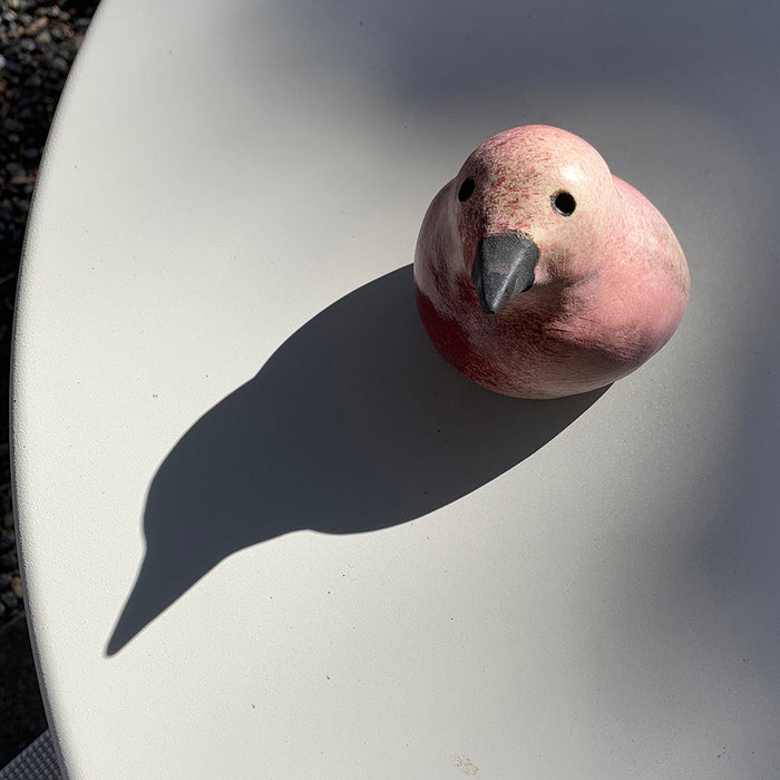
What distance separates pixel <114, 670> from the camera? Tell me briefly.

The range from the camera to pixel <114, 670> is 0.495m.

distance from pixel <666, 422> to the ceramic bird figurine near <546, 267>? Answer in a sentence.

distance from pixel <666, 422> to the ceramic bird figurine near <546, 267> is roughly 0.143m

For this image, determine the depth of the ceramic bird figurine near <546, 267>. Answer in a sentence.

Along the camera's viewing axis, the ceramic bird figurine near <546, 267> is 0.403m out.

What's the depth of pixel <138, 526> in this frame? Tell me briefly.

Judging by eye, pixel <138, 526> is 0.510m from the camera.

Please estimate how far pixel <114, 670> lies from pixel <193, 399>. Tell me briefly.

A string stretched from pixel <114, 670> to pixel <193, 399> would measure 0.111m.

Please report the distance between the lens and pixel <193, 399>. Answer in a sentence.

Relative to the camera, pixel <193, 399> sits at a depth of 0.525m.

